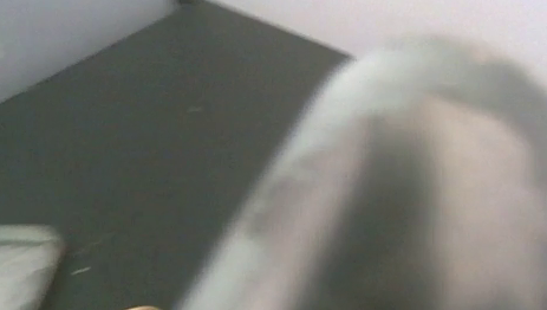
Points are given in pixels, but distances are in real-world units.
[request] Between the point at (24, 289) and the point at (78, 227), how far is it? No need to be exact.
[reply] That's roughly 70 millimeters.
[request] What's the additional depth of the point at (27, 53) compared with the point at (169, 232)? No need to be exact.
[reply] The point at (27, 53) is farther by 250 millimeters.
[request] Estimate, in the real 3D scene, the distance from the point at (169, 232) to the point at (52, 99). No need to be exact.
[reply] That's roughly 270 millimeters.
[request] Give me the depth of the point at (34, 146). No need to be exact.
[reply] About 569 millimeters.
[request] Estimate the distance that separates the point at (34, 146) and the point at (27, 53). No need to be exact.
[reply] Estimated: 198 millimeters.
